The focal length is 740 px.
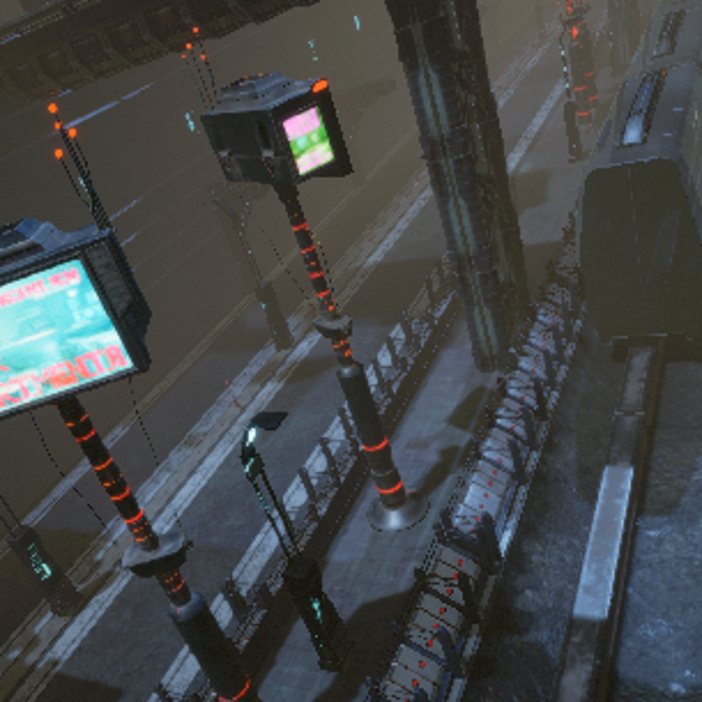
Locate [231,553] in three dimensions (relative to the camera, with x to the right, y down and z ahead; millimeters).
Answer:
(-2910, 4907, 17161)

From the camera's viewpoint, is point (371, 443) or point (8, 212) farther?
point (8, 212)

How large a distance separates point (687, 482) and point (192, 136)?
2220cm

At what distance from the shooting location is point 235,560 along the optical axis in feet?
55.4

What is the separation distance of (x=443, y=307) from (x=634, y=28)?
1112 inches

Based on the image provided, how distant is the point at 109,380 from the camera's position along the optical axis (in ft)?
26.1

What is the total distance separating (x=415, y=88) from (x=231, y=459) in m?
10.8

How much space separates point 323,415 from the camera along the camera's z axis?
70.4 ft

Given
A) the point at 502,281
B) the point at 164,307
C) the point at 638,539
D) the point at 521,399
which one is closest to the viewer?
the point at 638,539

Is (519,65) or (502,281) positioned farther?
(519,65)

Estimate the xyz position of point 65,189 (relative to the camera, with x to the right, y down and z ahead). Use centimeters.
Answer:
(-937, -516, 2391)

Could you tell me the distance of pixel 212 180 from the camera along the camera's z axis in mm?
30108

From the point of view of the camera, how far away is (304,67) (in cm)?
3790

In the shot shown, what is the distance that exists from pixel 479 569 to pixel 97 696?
325 inches

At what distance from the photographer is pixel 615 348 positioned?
21.7 metres

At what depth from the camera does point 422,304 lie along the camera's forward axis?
25944mm

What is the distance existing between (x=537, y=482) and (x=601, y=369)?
5510 millimetres

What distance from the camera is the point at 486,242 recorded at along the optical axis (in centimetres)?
1900

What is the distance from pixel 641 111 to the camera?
19.6 meters

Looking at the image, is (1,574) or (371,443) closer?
(371,443)

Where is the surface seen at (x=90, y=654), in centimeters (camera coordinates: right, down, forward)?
(-579, 677, 1547)

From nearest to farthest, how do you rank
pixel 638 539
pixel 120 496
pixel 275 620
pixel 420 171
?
pixel 120 496 < pixel 275 620 < pixel 638 539 < pixel 420 171

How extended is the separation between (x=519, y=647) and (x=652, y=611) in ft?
8.72
